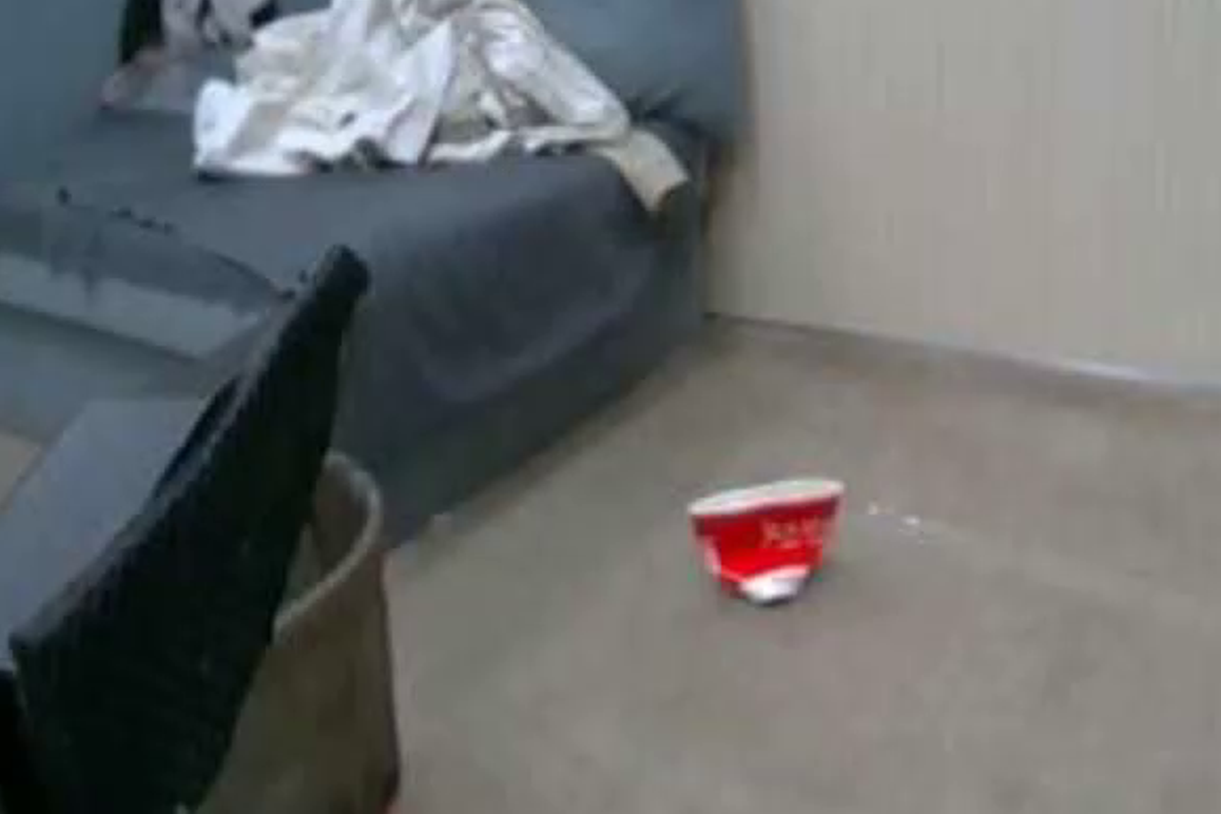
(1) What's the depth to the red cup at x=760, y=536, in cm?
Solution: 104.1 cm.
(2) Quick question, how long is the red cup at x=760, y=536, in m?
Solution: 0.134 m.
